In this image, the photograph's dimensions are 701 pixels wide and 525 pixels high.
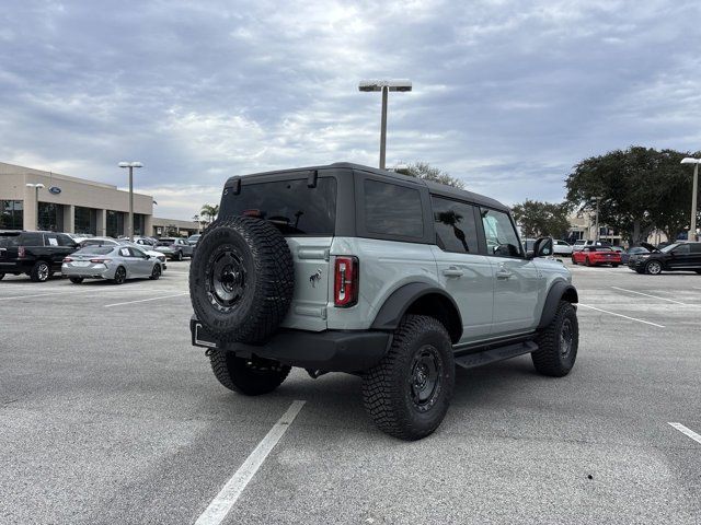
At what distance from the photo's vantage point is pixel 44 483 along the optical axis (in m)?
3.28

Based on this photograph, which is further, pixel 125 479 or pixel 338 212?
pixel 338 212

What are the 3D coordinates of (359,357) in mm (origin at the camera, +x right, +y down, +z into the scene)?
(63, 641, 3775)

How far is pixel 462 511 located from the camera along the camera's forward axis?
9.91 feet

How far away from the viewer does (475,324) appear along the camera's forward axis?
16.4ft

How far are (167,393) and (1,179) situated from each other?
70.0 metres

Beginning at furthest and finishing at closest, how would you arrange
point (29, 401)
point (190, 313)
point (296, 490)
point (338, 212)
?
point (190, 313) → point (29, 401) → point (338, 212) → point (296, 490)

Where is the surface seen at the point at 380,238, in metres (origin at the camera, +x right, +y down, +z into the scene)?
(0.22, -0.17, 4.10)

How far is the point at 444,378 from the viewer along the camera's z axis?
4.35 metres

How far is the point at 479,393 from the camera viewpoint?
555cm

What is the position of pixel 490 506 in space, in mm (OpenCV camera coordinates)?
(769, 1349, 3072)

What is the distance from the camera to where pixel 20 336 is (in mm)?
8297

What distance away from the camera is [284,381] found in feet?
19.0

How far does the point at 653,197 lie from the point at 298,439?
5285cm

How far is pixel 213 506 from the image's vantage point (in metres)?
3.04

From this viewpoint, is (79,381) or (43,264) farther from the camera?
(43,264)

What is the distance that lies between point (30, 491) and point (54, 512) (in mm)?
345

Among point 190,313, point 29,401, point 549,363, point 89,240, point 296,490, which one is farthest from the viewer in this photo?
point 89,240

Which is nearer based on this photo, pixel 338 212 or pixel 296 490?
pixel 296 490

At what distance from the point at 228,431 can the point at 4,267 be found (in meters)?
16.9

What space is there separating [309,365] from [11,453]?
2.07 meters

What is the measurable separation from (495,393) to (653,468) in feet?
6.50

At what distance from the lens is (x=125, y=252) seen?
1933cm
